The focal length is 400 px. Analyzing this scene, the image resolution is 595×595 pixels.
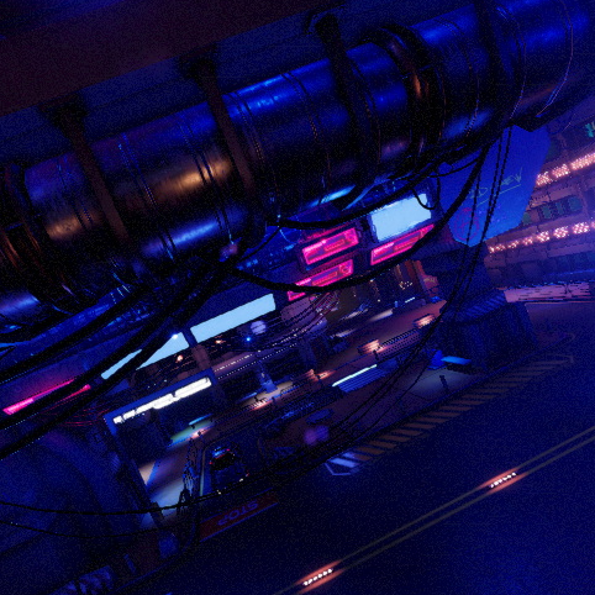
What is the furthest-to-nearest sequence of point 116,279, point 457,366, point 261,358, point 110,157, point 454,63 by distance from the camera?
point 261,358 → point 457,366 → point 454,63 → point 116,279 → point 110,157

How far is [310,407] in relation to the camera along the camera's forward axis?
28722mm

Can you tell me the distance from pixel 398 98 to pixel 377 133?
457 mm

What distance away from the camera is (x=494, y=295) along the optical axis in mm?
25987

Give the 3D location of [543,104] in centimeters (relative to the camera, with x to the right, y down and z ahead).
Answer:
(345, -269, 616)

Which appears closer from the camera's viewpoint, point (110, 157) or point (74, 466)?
point (110, 157)

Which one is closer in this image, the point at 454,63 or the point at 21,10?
the point at 454,63

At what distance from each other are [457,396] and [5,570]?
24.2 meters

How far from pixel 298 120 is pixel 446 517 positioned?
14.2 m

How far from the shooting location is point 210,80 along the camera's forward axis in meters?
4.41

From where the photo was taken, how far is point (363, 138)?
4859mm

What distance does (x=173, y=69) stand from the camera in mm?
4409

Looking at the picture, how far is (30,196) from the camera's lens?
4.17 m

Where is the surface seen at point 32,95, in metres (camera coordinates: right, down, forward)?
(-2.64, -1.98, 3.89)

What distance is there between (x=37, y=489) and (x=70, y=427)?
11.8 ft

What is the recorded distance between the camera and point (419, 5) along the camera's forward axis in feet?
18.8

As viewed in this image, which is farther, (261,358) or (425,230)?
(261,358)

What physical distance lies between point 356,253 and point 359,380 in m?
14.5

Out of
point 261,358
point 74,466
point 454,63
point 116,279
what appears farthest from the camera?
point 261,358

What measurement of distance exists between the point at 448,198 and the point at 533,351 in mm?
10620

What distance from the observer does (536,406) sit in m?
18.7

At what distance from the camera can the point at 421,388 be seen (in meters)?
25.4

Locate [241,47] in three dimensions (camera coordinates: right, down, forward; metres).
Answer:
(-0.65, -2.75, 4.61)
